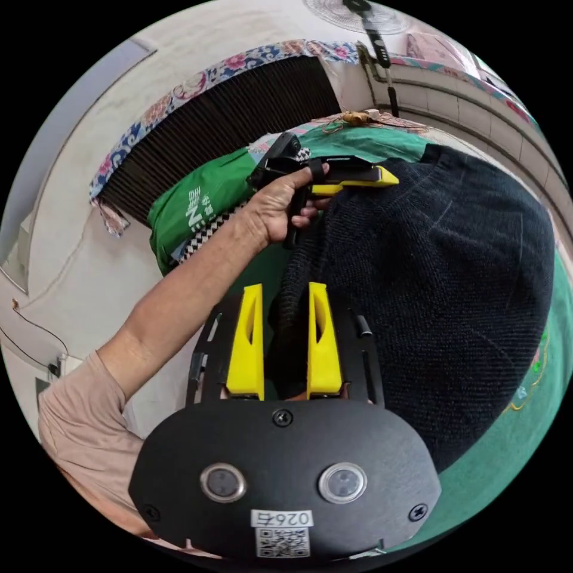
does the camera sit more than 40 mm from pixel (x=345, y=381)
Yes
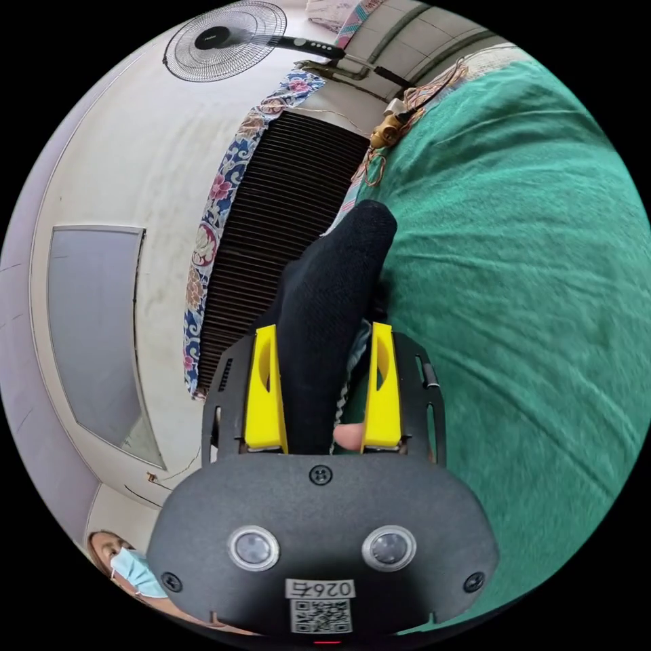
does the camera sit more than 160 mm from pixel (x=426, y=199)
Yes
